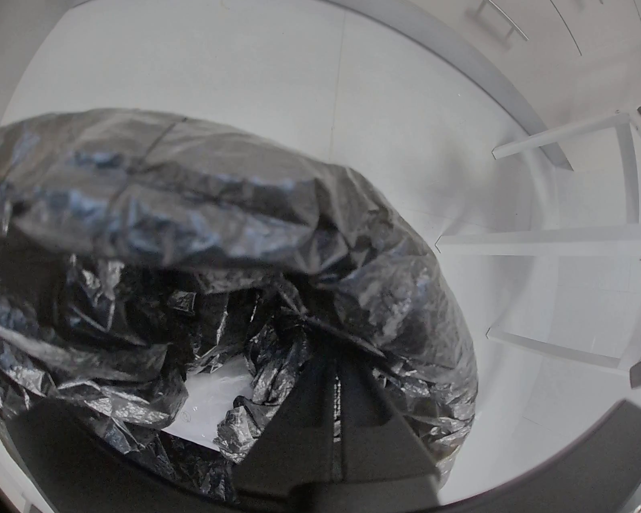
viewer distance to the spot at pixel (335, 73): 0.282 meters
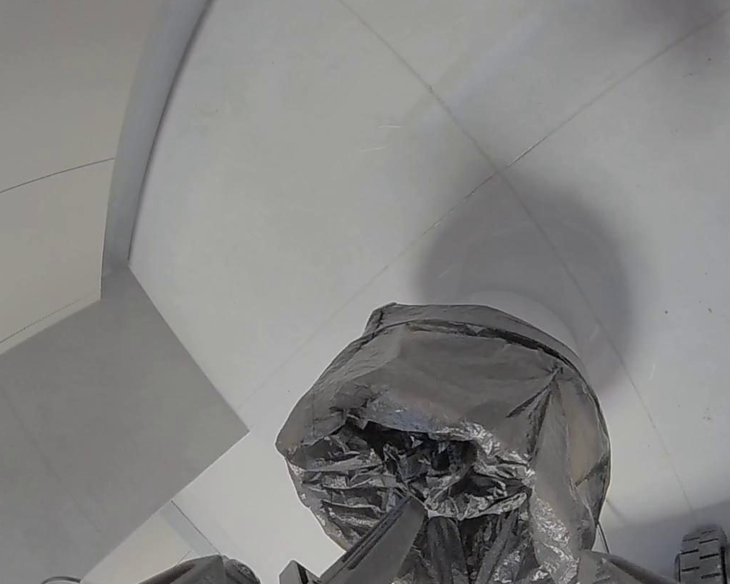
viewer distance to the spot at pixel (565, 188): 0.321 meters
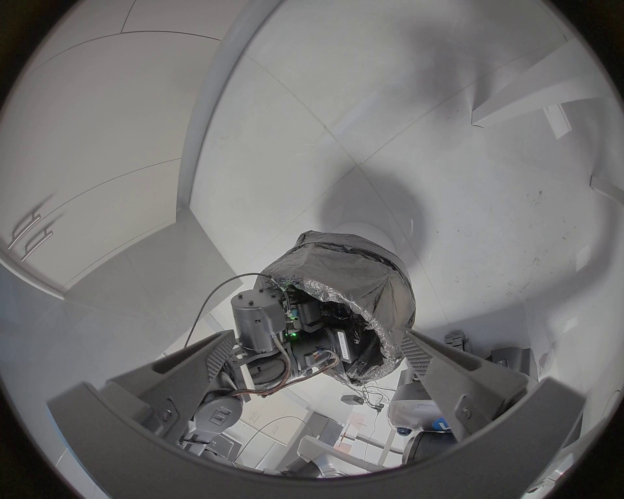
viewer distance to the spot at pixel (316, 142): 0.327 meters
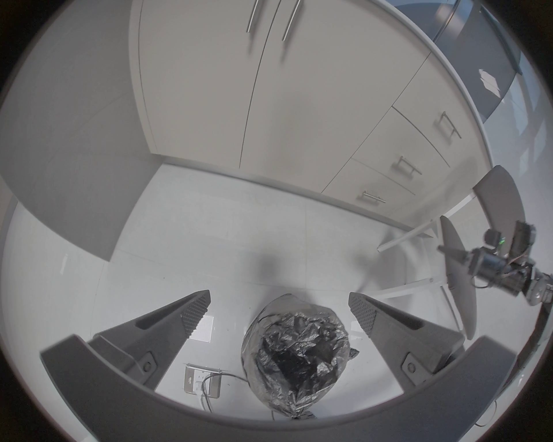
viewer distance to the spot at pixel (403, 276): 0.759 meters
